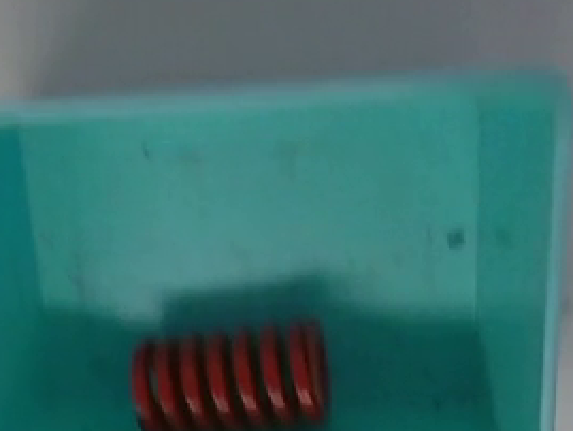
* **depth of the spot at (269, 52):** 0.23 metres
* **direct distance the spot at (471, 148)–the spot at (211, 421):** 0.10 metres
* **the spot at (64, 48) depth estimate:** 0.23 metres
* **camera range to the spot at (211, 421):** 0.22 metres
